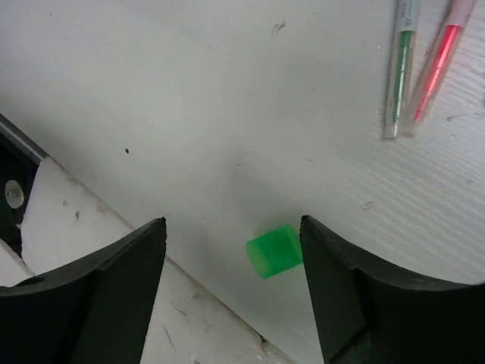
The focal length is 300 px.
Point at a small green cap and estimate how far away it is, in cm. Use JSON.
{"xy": [273, 251], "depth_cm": 18.3}
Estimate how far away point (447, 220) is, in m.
0.155
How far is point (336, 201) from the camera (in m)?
0.177
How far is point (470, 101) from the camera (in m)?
0.146
